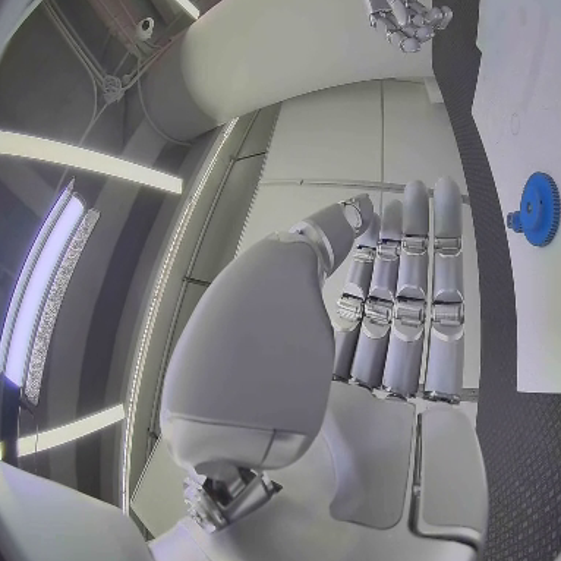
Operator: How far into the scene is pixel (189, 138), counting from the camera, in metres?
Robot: about 1.728 m
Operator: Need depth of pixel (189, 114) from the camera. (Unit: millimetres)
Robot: about 1480 mm
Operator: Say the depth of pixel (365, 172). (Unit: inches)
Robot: about 41.9 in
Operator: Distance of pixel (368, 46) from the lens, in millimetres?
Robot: about 890 mm
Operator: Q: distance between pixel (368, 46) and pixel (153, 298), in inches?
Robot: about 79.8 in
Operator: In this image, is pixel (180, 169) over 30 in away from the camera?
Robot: yes
